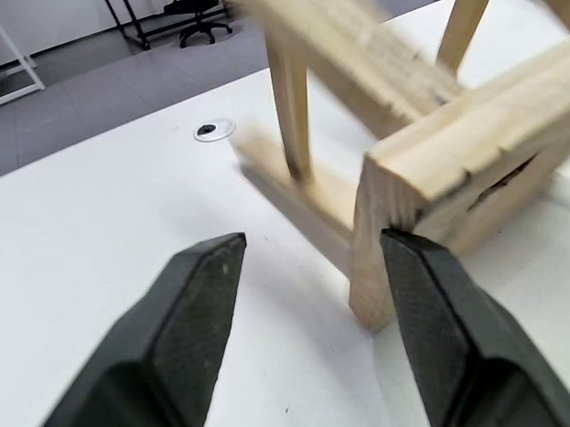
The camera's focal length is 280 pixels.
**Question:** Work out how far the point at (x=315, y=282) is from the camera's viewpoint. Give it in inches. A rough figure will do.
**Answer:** 9 inches

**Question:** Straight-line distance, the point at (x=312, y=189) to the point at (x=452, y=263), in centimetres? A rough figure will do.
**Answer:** 21 centimetres

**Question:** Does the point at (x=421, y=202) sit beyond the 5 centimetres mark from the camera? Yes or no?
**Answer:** yes

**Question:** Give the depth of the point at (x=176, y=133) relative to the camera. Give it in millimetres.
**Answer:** 416 millimetres

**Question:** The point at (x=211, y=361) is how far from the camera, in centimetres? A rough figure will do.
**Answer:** 7 centimetres

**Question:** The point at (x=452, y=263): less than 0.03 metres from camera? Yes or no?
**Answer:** no

